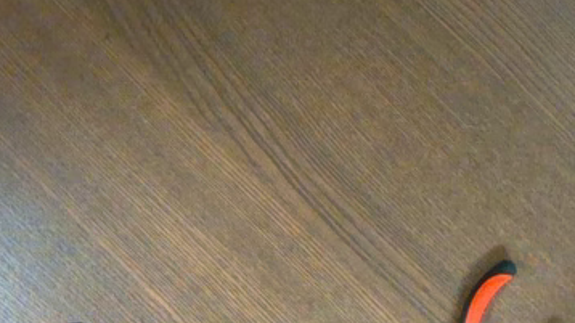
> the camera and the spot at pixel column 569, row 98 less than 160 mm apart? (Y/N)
N
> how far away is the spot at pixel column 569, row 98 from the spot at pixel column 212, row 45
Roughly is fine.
262 mm
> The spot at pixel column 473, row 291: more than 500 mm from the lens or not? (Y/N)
N
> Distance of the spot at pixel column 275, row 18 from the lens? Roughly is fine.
371 mm
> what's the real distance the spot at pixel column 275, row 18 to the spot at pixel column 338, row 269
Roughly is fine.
179 mm
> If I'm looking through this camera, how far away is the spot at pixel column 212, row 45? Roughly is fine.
367 mm
